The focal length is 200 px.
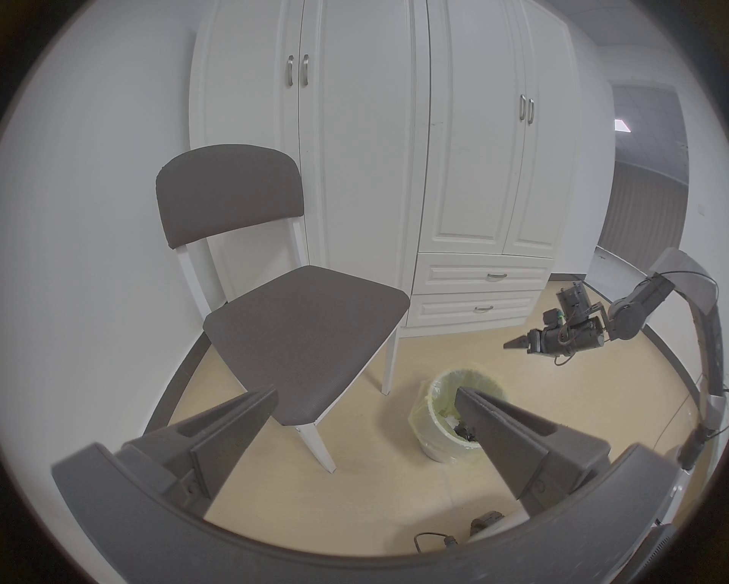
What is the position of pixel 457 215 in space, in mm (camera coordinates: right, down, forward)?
(340, -280, 647)

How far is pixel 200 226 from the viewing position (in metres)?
0.33

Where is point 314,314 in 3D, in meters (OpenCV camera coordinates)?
(-0.104, 0.046, 0.403)

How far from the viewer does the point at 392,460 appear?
1.583 feet

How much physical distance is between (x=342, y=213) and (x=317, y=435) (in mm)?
609

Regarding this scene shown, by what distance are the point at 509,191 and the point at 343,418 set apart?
1036mm

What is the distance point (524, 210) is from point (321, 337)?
90.6 cm

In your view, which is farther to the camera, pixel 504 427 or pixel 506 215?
pixel 506 215

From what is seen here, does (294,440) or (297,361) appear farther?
(294,440)

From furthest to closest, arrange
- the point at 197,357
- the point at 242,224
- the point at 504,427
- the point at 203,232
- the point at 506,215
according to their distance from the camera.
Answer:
the point at 197,357 > the point at 506,215 > the point at 242,224 > the point at 203,232 > the point at 504,427

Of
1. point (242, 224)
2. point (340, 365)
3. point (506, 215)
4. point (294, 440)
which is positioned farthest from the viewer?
point (506, 215)

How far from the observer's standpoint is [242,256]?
0.66 metres

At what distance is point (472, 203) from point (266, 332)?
29.83 inches

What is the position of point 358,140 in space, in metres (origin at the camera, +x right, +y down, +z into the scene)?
(-0.016, -0.457, 0.503)

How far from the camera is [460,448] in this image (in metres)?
0.32

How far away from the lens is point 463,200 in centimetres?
61.8

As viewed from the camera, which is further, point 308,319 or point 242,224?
point 242,224

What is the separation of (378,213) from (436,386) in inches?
21.91

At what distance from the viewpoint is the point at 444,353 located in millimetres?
863

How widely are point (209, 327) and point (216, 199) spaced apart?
0.28m

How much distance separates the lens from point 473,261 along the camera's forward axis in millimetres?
742

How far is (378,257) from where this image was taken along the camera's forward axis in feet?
2.35

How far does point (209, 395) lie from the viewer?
62.1 cm
